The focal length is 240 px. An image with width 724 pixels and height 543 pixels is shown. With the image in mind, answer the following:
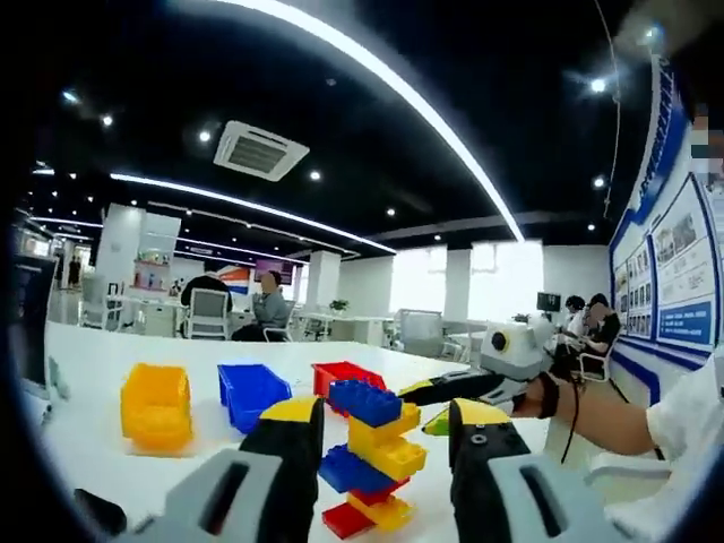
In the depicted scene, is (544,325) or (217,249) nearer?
(544,325)

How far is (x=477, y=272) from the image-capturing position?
4.730 m

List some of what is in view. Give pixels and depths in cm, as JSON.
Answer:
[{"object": "block tower", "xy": [370, 462], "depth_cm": 16.2}]

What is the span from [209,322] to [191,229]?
397.2 cm

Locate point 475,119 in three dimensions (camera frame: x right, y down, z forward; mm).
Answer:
(930, -1664, 1715)

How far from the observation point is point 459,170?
2695mm

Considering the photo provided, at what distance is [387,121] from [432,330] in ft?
7.248

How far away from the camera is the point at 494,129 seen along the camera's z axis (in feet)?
5.864

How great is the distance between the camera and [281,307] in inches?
100.80

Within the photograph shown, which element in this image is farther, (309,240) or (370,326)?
(309,240)

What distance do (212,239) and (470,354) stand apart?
585.3 centimetres

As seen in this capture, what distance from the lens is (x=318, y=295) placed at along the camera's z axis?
5470mm

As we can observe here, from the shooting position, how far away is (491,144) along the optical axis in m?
2.026

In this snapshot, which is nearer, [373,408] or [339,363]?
[373,408]

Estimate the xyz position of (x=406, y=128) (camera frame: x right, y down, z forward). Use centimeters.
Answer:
(28.5, -169.0, 203.6)

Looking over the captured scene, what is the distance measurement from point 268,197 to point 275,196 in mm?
136

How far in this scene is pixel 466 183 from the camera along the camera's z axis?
9.876 feet

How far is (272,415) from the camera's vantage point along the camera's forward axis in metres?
0.083
